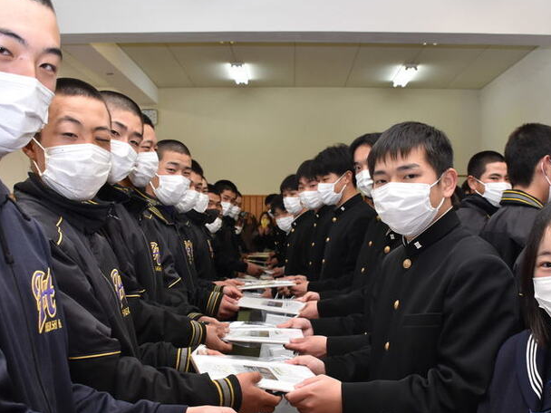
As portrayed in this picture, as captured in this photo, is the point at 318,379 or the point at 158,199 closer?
the point at 318,379

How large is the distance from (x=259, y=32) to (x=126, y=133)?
5071 millimetres

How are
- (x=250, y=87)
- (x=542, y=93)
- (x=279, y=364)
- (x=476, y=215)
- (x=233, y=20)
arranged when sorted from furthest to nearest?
1. (x=250, y=87)
2. (x=542, y=93)
3. (x=233, y=20)
4. (x=476, y=215)
5. (x=279, y=364)

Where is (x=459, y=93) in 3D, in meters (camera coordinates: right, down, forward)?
(4.59, -2.80, 13.92)

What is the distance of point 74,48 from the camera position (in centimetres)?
893

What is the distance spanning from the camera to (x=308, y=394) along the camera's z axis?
1982 mm

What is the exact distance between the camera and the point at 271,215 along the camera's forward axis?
1217 cm

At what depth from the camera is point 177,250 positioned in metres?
4.64

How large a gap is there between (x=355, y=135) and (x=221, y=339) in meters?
11.3

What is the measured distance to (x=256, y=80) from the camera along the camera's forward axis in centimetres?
1354

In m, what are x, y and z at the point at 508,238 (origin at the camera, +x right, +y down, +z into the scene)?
(1.43, 0.20, 3.39)

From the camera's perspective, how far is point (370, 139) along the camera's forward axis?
4618 mm

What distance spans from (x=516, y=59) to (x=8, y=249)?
12.0 meters

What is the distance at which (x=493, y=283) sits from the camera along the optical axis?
1937 millimetres

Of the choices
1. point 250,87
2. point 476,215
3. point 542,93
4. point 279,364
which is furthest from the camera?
point 250,87

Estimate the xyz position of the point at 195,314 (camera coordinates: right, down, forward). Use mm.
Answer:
(-521, 706, 3665)

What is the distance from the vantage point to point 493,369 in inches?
73.3

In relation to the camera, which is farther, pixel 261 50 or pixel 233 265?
pixel 261 50

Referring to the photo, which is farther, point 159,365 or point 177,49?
point 177,49

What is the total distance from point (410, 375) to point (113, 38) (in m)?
7.35

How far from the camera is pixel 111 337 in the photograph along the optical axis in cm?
207

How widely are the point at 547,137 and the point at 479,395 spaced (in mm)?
2268

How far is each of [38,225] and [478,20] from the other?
7.57m
